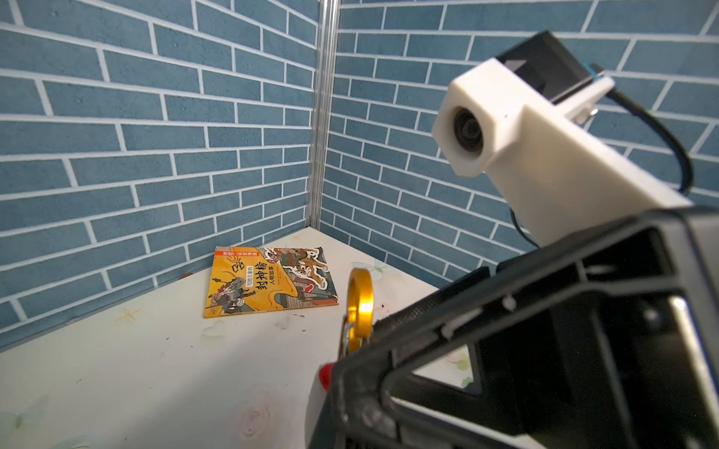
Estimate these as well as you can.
Which sits further from the lens, the spot at pixel <315, 226> or the spot at pixel <165, 220>? Tell me briefly.
The more distant is the spot at pixel <315, 226>.
the depth at the spot at pixel <414, 162>, in centimeters? Tell me briefly.
Its depth is about 57.1 centimetres.
Please tell me whether the spot at pixel <463, 76> or the spot at pixel <197, 120> is farther from the camera. Tell me briefly.
The spot at pixel <197, 120> is further away.
What's the camera depth reading for the spot at pixel <57, 29>, in centimeters? Tell me briefly.
Approximately 28.5 centimetres.
The spot at pixel <57, 29> is how far from the spot at pixel <315, 226>, in centimeters? Tell me briefly.
Just about 56.9 centimetres.
